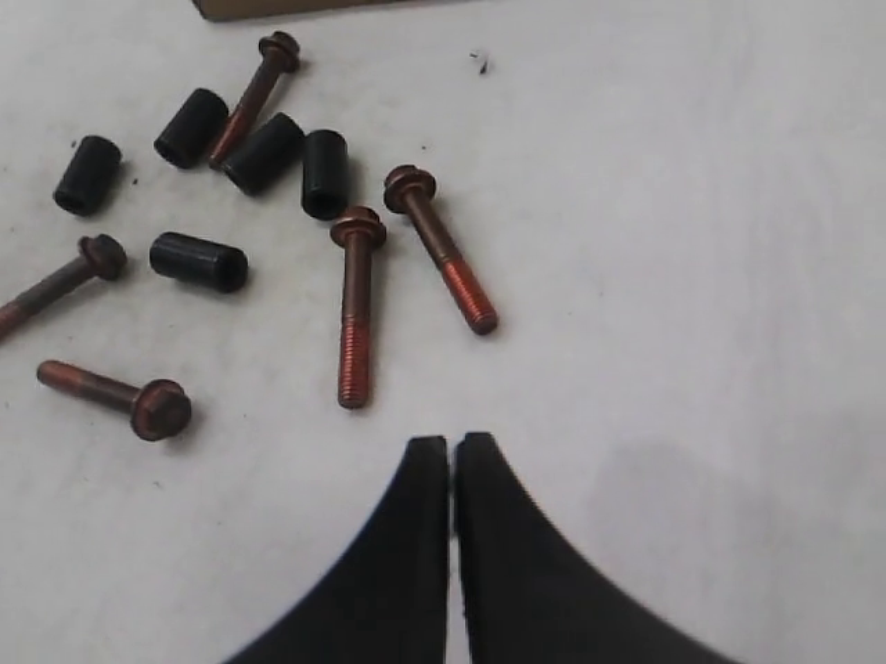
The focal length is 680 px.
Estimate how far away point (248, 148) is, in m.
0.279
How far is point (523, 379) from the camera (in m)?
0.212
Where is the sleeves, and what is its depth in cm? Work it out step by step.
Location: (198, 260)
Opposite edges: (150, 249), (247, 275)
Size in the image = √((247 − 150)² + (275 − 249)²) = 100 px
Physical size ≈ 3.8 cm
Depth = focal length × physical size ÷ size in the image = 680 × 3.8 ÷ 100 = 25.8 cm
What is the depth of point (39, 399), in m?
0.245
